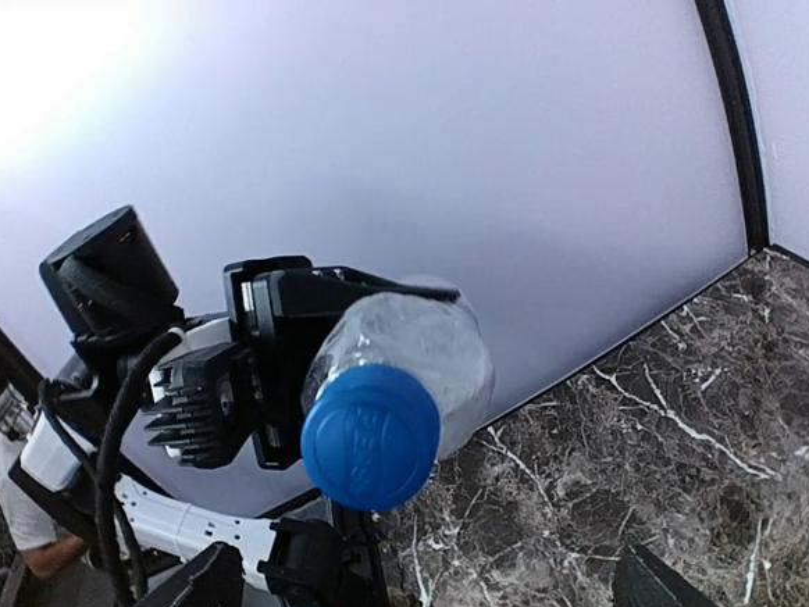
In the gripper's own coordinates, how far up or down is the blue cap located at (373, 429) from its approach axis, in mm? Up: 28 millimetres.
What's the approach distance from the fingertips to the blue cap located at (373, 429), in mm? Roughly 17 millimetres.
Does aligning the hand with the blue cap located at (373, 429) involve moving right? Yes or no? No.
